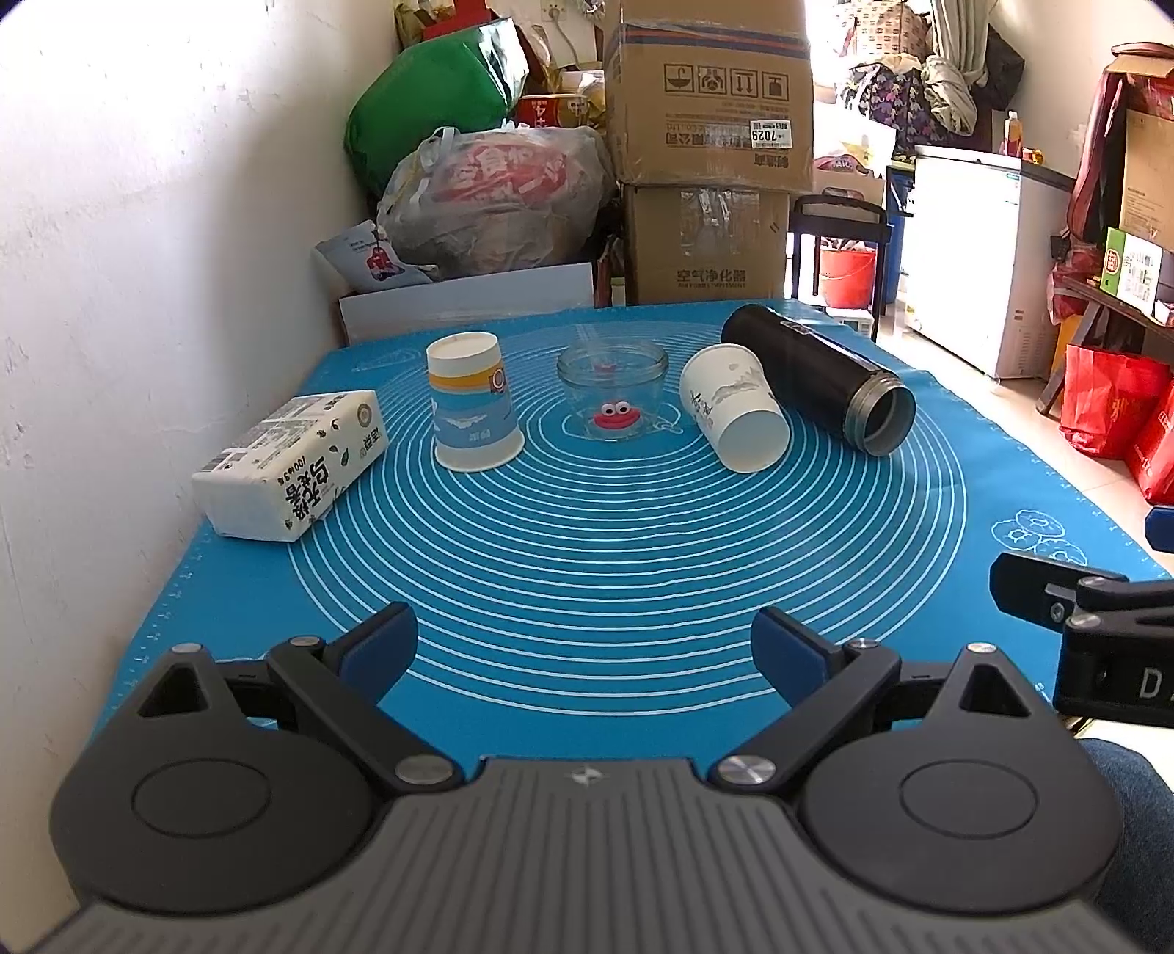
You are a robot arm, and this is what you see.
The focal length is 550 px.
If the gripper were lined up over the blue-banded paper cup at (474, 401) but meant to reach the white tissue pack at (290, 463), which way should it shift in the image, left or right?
Left
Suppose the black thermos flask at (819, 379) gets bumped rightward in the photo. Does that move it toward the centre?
No
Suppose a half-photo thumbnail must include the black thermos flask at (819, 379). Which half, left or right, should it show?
Right
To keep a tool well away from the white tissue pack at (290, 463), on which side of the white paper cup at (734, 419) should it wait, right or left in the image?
Right
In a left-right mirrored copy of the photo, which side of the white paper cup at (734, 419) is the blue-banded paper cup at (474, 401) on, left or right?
Right
